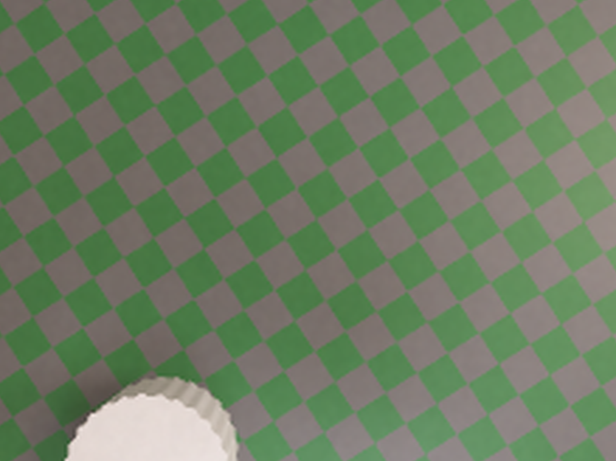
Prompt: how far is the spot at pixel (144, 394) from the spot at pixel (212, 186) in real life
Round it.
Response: 6cm.

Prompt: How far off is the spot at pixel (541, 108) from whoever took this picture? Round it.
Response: 24cm.

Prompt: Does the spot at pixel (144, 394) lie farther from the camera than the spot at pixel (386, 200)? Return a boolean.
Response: False

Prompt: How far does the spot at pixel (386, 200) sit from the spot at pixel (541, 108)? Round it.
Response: 5cm.

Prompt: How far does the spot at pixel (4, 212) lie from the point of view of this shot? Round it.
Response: 24cm.

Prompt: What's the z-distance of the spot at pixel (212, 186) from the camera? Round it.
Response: 24cm.

